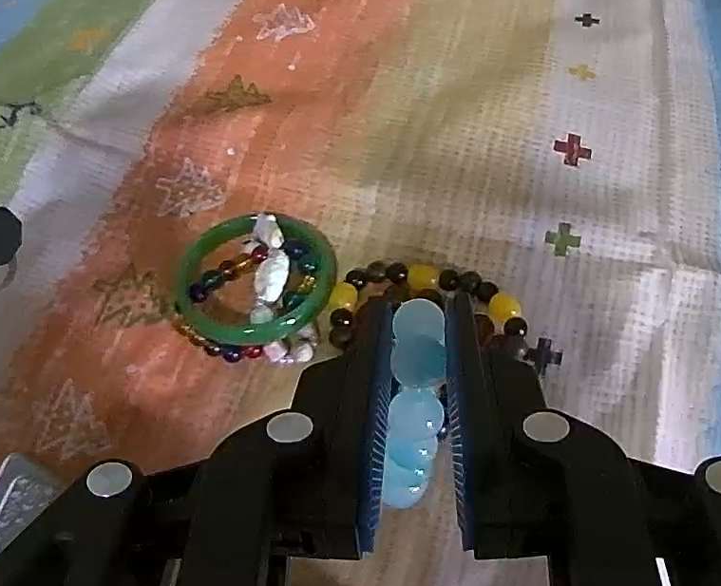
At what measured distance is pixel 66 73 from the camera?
334 mm

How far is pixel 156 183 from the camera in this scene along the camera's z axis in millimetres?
294

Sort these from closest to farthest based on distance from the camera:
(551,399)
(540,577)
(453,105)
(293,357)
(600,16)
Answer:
(540,577) → (551,399) → (293,357) → (453,105) → (600,16)

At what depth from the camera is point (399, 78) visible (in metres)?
0.31

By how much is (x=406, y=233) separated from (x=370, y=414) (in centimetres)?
18.8

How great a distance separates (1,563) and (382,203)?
9.33 inches

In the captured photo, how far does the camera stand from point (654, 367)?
224 mm

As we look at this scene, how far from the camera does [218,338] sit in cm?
24.3

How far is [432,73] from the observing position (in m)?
0.31

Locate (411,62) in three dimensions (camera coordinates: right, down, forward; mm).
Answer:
(28, -132, 315)

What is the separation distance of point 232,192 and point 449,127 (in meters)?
0.12

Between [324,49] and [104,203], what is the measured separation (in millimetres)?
156

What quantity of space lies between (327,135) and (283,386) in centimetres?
13.2

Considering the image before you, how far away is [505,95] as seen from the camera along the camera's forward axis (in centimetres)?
29.5

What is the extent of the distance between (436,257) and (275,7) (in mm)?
210

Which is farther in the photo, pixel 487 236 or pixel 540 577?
pixel 487 236

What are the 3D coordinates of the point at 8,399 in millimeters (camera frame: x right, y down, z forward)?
(-167, 58, 240)

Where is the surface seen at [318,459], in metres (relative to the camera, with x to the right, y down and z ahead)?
(-0.006, 0.023, 0.078)

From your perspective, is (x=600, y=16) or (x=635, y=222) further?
(x=600, y=16)

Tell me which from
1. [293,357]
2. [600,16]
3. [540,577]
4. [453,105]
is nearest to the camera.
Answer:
[540,577]

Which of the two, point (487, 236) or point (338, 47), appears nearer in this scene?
point (487, 236)

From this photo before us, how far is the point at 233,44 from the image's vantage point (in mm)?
333

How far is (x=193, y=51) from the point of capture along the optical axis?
333 millimetres
